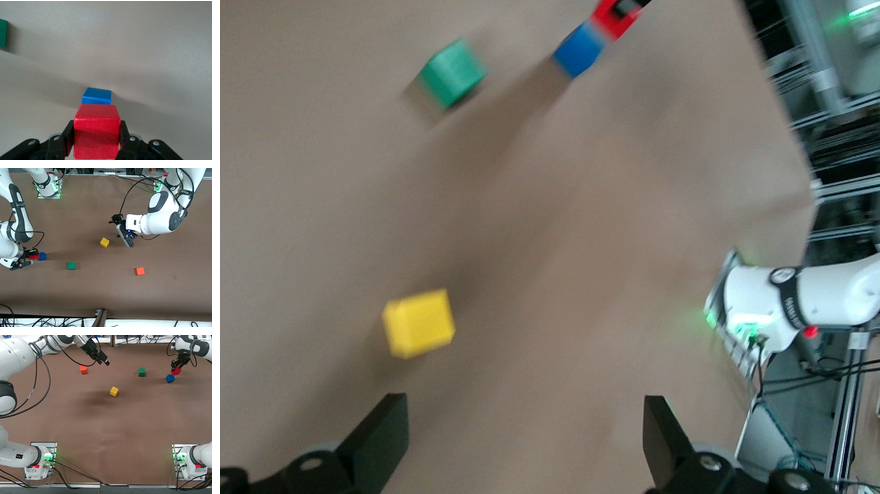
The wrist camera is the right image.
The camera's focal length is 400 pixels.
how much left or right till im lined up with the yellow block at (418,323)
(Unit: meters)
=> 0.125 to the left
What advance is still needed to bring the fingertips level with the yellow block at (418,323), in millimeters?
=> 233
